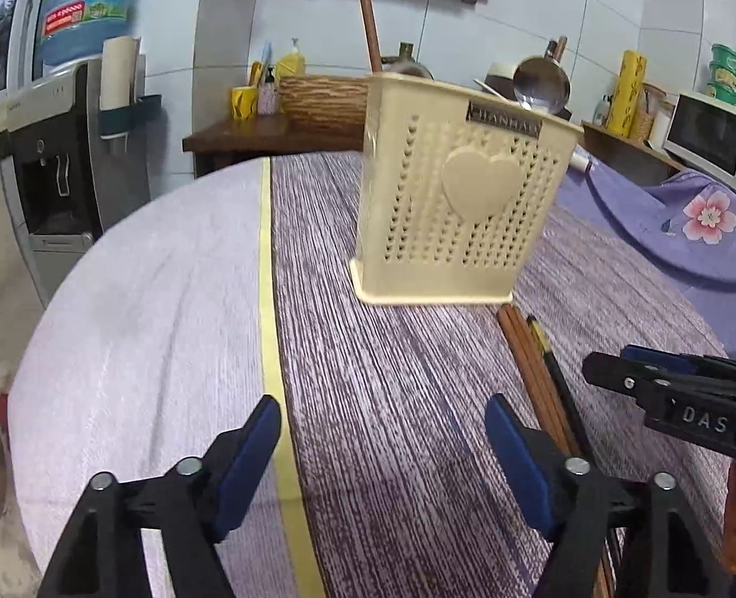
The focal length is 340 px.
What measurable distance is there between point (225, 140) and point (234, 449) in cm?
80.5

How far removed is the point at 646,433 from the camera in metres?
0.162

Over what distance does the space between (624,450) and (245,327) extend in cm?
26.3

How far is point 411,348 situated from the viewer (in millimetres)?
212

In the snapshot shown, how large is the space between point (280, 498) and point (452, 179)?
19.3 centimetres

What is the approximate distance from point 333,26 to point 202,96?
20.28 inches

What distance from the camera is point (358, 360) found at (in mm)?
199

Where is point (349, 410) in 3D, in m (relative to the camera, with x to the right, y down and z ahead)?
(-0.010, 0.059, 0.171)

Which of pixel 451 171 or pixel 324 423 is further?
pixel 451 171

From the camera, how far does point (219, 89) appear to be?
0.789m

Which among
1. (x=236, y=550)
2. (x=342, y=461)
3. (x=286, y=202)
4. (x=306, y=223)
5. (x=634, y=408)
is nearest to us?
(x=236, y=550)

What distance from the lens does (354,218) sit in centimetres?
34.8

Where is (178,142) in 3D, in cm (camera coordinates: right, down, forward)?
(-51.8, -42.6, 73.5)

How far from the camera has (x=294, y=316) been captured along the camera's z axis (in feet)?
0.728

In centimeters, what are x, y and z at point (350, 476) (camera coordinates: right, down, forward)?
(-0.9, 8.3, 14.1)

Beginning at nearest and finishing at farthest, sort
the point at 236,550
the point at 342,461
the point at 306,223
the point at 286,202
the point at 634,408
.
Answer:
the point at 236,550
the point at 342,461
the point at 634,408
the point at 306,223
the point at 286,202

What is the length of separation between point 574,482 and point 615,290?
1.163ft

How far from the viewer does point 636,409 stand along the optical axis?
18.0cm

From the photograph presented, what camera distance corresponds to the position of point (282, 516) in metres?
0.120

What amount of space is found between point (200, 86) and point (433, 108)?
2.807 ft

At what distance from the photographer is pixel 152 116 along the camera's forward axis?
0.596 meters

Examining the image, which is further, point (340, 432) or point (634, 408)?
point (634, 408)

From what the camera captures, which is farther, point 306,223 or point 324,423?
point 306,223
